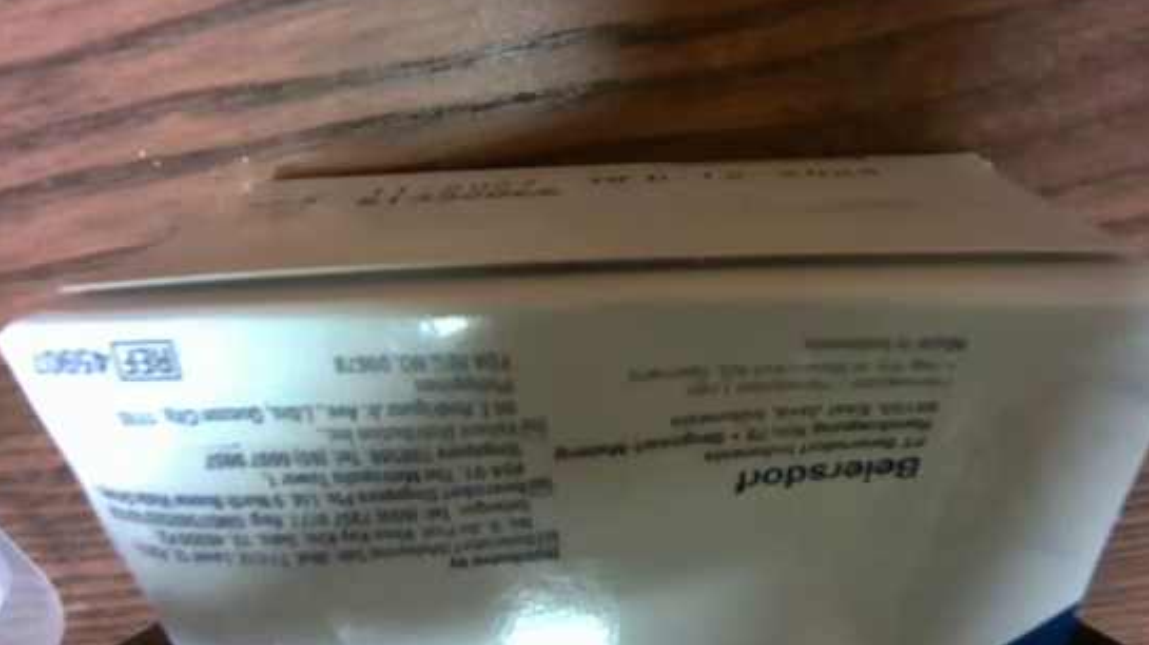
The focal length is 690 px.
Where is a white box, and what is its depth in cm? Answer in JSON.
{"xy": [589, 450], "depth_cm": 4.9}
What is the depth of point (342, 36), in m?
0.070
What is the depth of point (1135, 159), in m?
0.072
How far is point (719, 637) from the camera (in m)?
0.061
